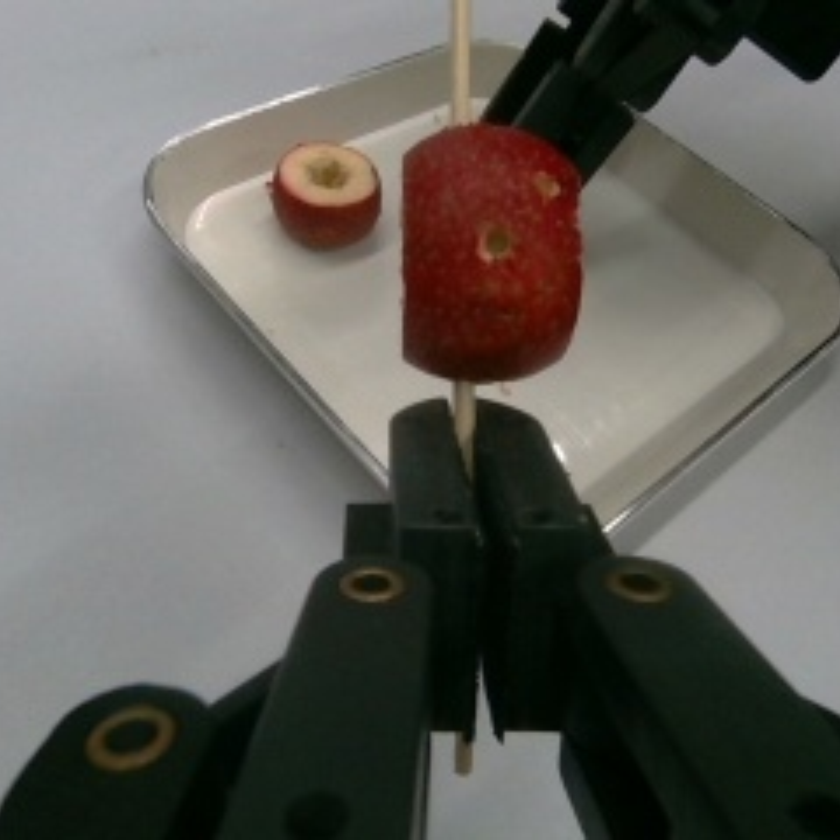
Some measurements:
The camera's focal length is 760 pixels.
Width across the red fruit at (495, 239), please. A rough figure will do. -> Approx. 0.02 meters.
